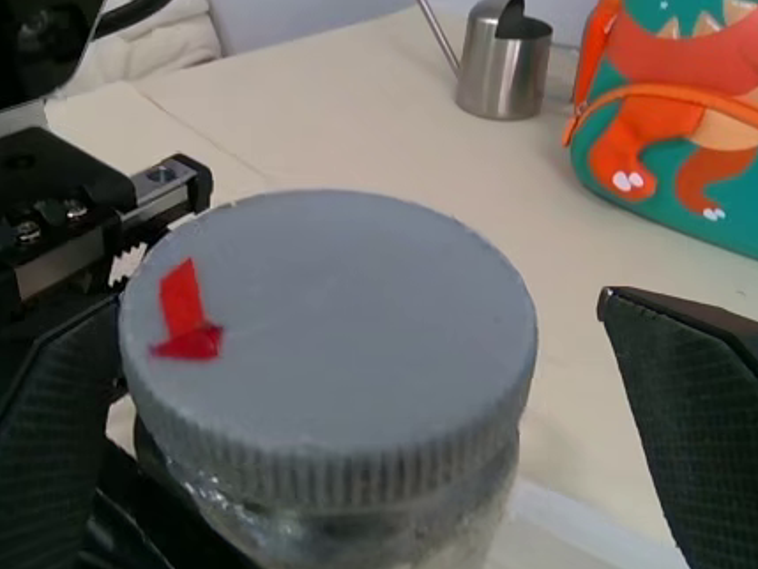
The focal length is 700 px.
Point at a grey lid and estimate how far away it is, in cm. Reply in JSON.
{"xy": [366, 380], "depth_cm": 7.5}
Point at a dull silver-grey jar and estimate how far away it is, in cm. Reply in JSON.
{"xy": [340, 437], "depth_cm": 6.9}
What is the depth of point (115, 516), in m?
0.106
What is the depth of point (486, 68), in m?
0.587
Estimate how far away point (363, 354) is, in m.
0.078
